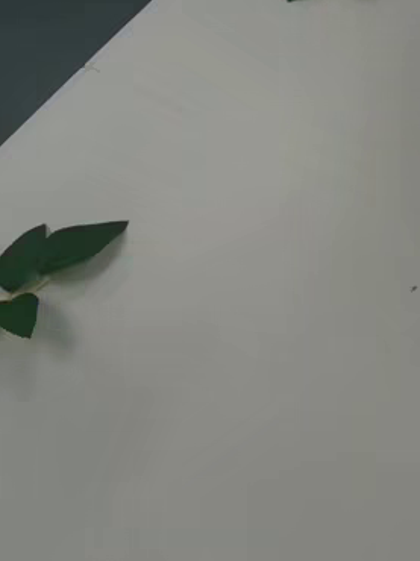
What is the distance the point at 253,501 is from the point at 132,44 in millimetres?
410

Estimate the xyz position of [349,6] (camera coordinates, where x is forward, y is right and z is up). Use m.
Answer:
(0.558, 0.131, 0.257)

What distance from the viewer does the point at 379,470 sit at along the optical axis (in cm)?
35.5

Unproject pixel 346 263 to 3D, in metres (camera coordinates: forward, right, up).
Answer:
(0.427, 0.099, 0.012)

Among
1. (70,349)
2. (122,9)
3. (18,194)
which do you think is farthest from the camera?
(122,9)

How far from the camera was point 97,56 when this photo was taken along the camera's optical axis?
0.545 meters

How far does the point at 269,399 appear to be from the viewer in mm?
383

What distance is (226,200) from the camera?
46.0 cm

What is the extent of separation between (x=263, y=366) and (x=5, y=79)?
145.8 cm

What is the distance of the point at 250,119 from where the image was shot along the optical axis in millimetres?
499

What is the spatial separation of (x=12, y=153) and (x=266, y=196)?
0.210 m

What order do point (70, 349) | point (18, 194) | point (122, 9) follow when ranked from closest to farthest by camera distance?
point (70, 349)
point (18, 194)
point (122, 9)

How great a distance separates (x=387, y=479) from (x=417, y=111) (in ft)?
1.002

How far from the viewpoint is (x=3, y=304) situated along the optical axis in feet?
1.332

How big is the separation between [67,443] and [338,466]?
17.1 centimetres

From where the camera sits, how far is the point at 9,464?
376mm

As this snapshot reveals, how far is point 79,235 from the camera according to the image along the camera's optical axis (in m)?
0.446

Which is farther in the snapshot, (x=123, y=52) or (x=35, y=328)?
(x=123, y=52)

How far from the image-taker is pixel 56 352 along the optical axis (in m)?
0.410

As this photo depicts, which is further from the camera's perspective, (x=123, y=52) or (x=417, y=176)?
(x=123, y=52)

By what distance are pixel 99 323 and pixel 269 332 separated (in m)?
0.118

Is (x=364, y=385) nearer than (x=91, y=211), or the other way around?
(x=364, y=385)

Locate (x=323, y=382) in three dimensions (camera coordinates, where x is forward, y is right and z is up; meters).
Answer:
(0.385, 0.075, -0.068)
